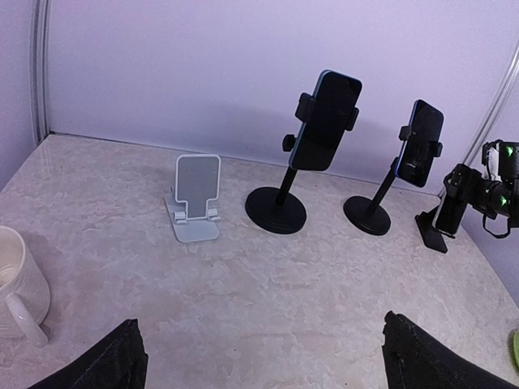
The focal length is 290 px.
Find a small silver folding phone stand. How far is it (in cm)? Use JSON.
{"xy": [197, 174], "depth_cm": 38.9}
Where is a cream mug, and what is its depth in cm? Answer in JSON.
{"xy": [24, 287], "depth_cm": 20.2}
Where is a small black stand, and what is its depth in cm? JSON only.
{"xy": [433, 239], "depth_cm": 58.3}
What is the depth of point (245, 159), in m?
0.672
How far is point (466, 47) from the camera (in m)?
0.539
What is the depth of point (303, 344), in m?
0.321
